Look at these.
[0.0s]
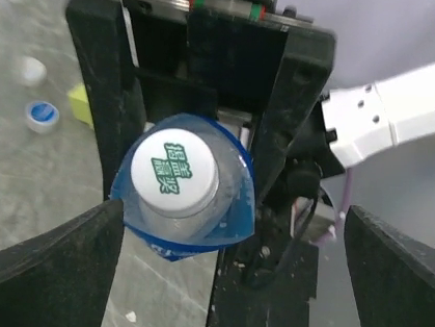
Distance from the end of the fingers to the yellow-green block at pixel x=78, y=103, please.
340 mm from the fingertips.
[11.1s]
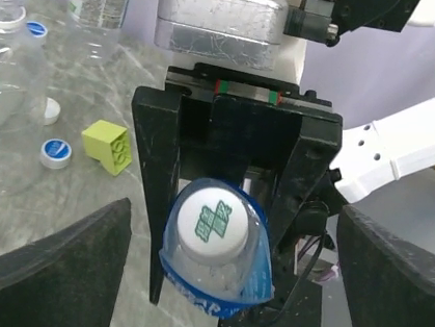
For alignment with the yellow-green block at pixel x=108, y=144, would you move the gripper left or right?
Left, as far as I can tell.
